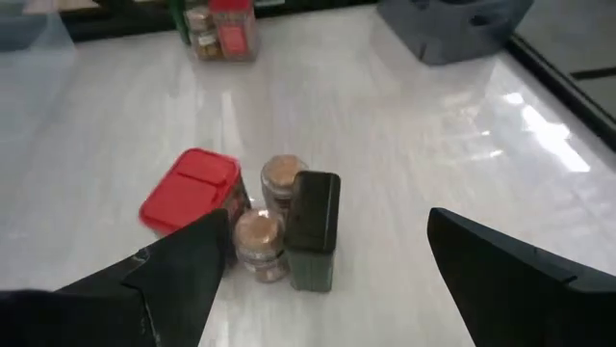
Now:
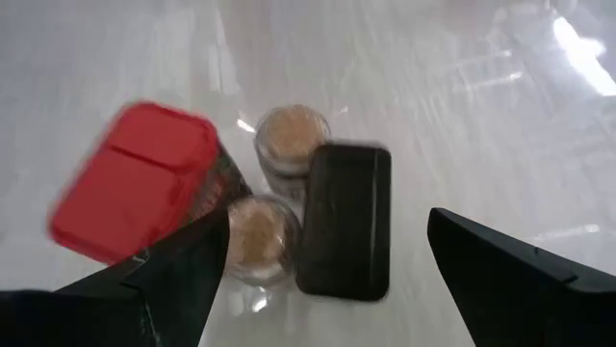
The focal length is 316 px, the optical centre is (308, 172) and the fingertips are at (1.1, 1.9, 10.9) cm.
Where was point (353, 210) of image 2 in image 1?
[317, 208]
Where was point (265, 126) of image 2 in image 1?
[267, 166]
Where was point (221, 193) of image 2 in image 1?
[237, 209]
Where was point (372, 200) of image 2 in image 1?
[328, 203]
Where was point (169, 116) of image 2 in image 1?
[211, 156]
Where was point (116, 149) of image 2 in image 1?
[179, 173]
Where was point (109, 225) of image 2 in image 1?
[176, 214]
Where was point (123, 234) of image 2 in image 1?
[185, 220]
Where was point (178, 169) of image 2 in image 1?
[217, 185]
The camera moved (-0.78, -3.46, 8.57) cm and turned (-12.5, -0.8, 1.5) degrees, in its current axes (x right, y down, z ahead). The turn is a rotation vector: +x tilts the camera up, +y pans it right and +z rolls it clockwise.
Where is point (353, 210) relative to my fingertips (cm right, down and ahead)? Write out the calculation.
In image 1: (317, 208)
Lens distortion: small
Without the rotation = (317, 208) rotated by (12.5, 0.8, -1.5) degrees = (321, 138)
Parallax in y = 138 - 210 = -72 px
Pixels from centre = 138 - 172 = -34 px
Depth = (focal length · move down - pixels from centre · move ahead) / parallax = (316 · (-3.46) - (-34) · 8.57) / (-72) = (-1093.36 - (-291.38)) / (-72) = -801.98 / (-72) = 11.1 cm
Right of the camera = (x - centre x) · depth / focal length = (353 - 308) · 11.1 / 316 = 1.6 cm
Down from the camera = (y - centre y) · depth / focal length = (210 - 172) · 11.1 / 316 = 1.3 cm
Offset = (right, down, depth) - fingertips = (1.6, 1.3, 11.1) - (1.1, 1.9, 10.9) = (0.5, -0.6, 0.2) cm
Between the fingers? yes
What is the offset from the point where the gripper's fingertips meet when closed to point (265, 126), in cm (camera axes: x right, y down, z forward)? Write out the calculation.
In image 1: (267, 166)
Lens distortion: small
Without the rotation = (267, 166) rotated by (12.5, 0.8, -1.5) degrees = (269, 97)
Parallax in y = 97 - 126 = -29 px
Pixels from centre = 97 - 172 = -75 px
Depth = (focal length · move down - pixels from centre · move ahead) / parallax = (316 · (-3.46) - (-75) · 8.57) / (-29) = (-1093.36 - (-642.75)) / (-29) = -450.61 / (-29) = 15.5 cm
Right of the camera = (x - centre x) · depth / focal length = (265 - 308) · 15.5 / 316 = -2.1 cm
Down from the camera = (y - centre y) · depth / focal length = (126 - 172) · 15.5 / 316 = -2.3 cm
Offset = (right, down, depth) - fingertips = (-2.1, -2.3, 15.5) - (1.1, 1.9, 10.9) = (-3.2, -4.2, 4.6) cm
Between the fingers? no
